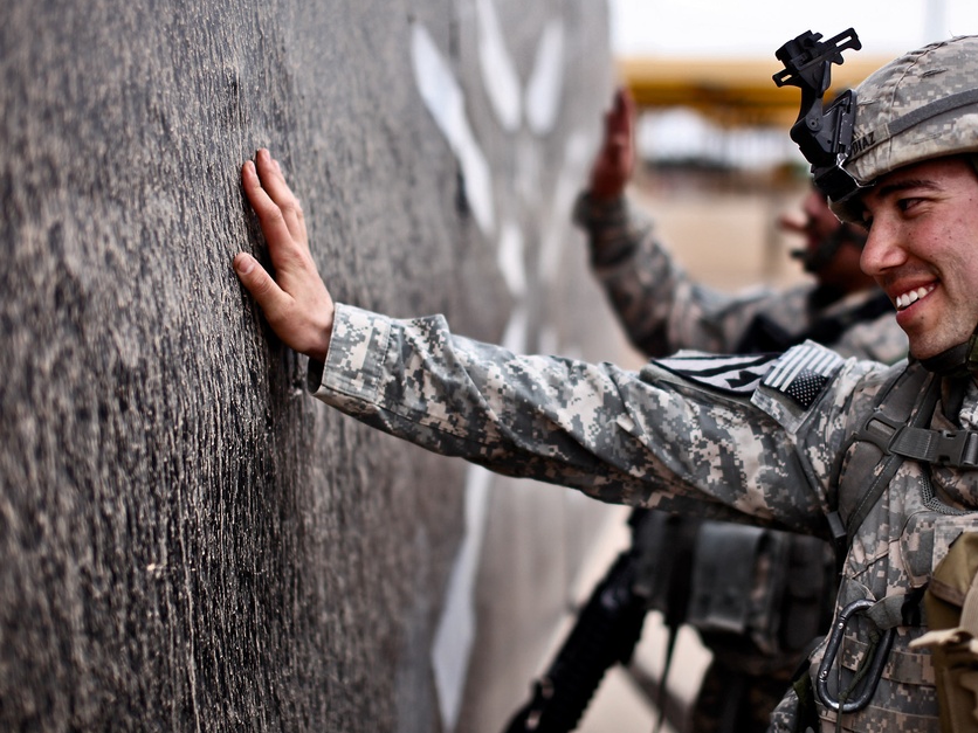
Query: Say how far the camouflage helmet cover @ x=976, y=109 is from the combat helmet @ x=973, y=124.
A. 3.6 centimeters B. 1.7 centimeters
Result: B. 1.7 centimeters
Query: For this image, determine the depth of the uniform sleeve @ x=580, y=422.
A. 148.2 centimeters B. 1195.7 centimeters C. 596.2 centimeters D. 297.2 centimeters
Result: A. 148.2 centimeters
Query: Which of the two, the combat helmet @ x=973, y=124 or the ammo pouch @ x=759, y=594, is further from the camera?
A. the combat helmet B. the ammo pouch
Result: B. the ammo pouch
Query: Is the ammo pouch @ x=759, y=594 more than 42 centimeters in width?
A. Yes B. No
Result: B. No
